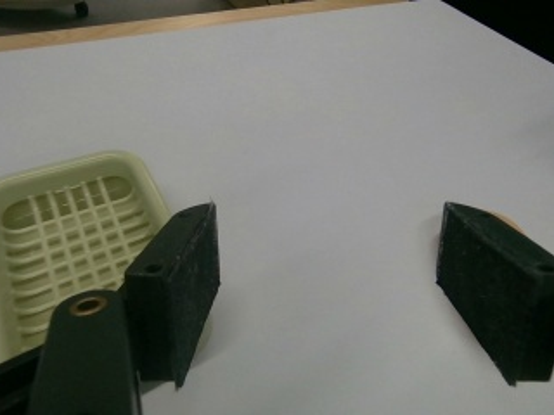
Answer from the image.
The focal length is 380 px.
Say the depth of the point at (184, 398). 16.9cm
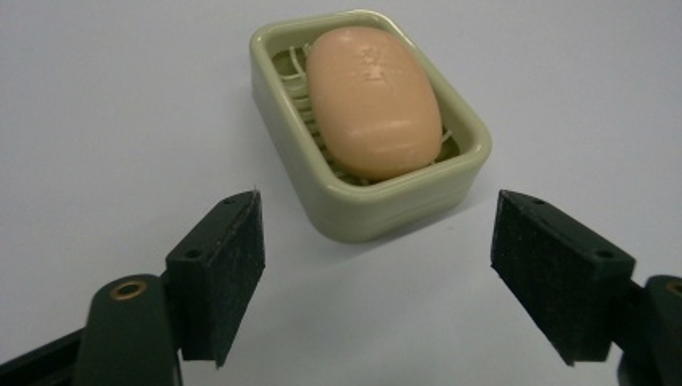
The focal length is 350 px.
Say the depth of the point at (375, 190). 13.9cm
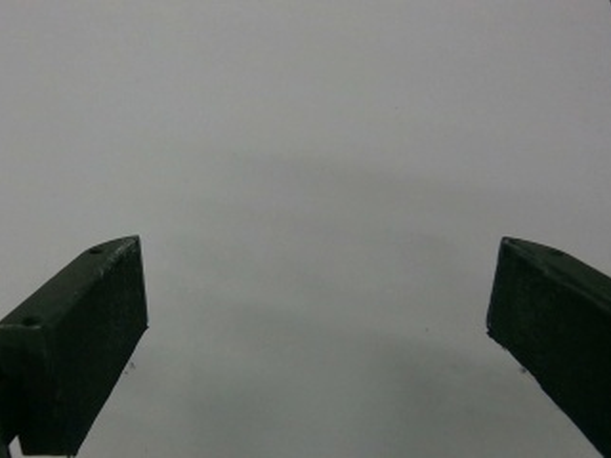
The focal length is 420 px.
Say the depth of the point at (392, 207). 15.2cm
